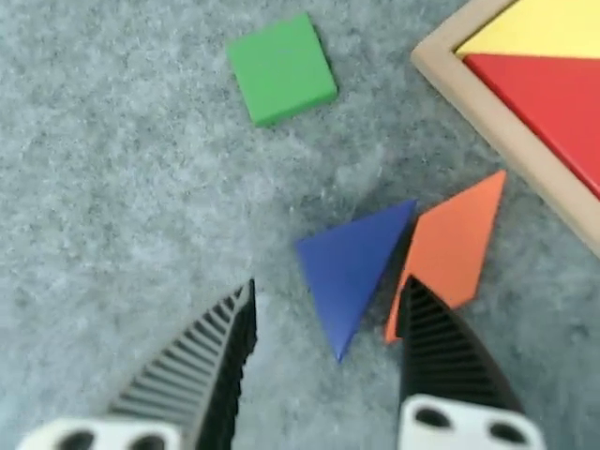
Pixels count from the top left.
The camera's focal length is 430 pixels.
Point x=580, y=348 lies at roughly six inches from the camera.
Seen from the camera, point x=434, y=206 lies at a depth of six inches.
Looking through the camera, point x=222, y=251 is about seven inches away.
